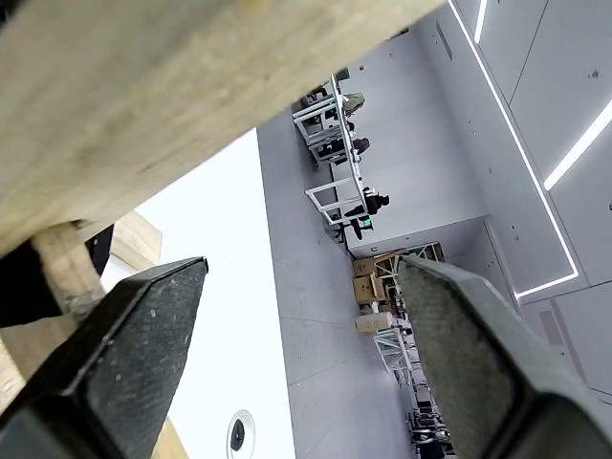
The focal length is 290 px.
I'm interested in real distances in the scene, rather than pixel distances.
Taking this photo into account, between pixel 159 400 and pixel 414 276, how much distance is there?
7.6 cm

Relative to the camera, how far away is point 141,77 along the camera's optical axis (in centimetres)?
5.4

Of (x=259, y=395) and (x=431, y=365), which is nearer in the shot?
(x=431, y=365)

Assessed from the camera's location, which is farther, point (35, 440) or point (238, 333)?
point (238, 333)

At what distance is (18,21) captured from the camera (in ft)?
0.128

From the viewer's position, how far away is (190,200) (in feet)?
1.102

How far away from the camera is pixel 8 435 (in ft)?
0.136

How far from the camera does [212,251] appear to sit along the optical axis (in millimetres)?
347

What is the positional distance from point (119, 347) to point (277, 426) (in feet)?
1.237

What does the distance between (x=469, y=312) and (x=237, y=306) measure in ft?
1.074

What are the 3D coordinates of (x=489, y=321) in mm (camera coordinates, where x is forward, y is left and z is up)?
(57, -37, -14)

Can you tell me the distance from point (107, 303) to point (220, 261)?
297 millimetres

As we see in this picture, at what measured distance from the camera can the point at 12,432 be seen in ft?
0.139

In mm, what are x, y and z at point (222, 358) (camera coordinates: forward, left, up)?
(312, 86, -118)

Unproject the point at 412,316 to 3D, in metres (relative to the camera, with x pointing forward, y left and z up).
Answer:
(0.091, -0.035, -0.022)

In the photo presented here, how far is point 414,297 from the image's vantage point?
0.088m

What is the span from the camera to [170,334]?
77mm

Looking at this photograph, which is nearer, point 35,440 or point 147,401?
point 35,440

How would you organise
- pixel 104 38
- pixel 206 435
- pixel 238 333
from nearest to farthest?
pixel 104 38, pixel 206 435, pixel 238 333

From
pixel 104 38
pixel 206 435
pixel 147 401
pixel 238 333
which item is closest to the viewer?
pixel 104 38

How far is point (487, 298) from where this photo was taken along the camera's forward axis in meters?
0.063

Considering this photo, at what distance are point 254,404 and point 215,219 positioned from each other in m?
0.228
